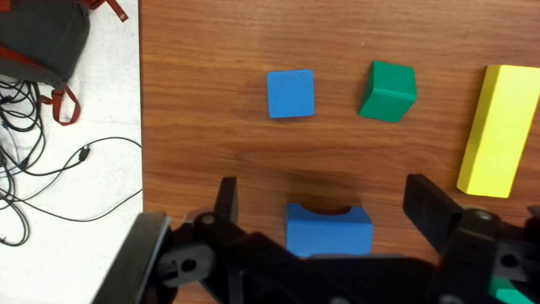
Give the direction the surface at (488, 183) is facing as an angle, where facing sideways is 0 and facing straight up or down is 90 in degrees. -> 87
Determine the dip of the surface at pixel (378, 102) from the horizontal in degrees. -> 46
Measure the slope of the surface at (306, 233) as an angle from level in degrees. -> 3
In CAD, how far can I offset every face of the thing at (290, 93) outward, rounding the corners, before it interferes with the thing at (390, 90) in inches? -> 1.4
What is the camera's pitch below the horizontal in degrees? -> 74
